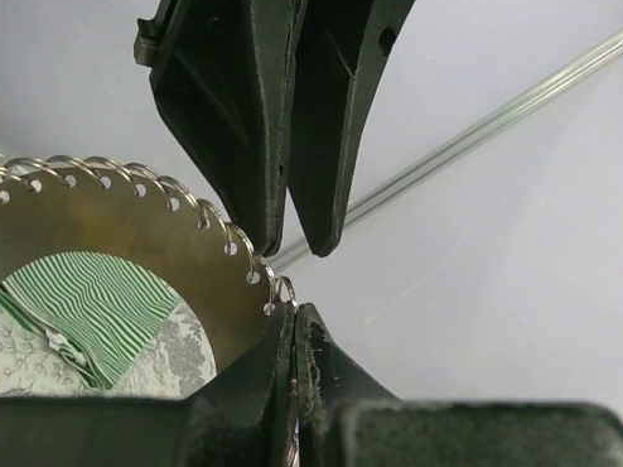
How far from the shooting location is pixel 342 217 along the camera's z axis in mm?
176

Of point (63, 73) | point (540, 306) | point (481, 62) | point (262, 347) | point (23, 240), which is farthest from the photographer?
point (481, 62)

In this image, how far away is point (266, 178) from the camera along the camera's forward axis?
6.20 inches

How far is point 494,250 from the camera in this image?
2.822ft

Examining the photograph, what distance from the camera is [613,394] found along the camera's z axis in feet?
2.215

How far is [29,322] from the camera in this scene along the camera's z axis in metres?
0.528

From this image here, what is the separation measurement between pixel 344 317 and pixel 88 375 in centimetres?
51.0

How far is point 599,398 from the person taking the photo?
681 millimetres

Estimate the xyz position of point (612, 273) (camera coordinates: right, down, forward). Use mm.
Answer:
(454, 60, 748)

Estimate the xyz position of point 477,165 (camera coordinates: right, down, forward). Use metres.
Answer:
(0.317, -0.129, 0.957)

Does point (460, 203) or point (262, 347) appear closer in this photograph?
point (262, 347)

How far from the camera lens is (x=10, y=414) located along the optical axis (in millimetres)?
33

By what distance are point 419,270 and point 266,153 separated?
31.29 inches

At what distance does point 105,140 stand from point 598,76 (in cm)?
86.3

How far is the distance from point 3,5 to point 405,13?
635 millimetres

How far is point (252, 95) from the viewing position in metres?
0.158

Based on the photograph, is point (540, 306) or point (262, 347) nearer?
point (262, 347)

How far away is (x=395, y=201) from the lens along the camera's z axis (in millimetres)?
1021

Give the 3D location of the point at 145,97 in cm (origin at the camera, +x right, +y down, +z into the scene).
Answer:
(-25.2, -20.6, 74.9)

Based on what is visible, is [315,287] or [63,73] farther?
[315,287]

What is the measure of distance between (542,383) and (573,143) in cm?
42.3

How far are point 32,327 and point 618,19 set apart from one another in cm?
105.5

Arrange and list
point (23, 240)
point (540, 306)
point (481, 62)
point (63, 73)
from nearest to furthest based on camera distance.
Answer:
point (23, 240), point (63, 73), point (540, 306), point (481, 62)
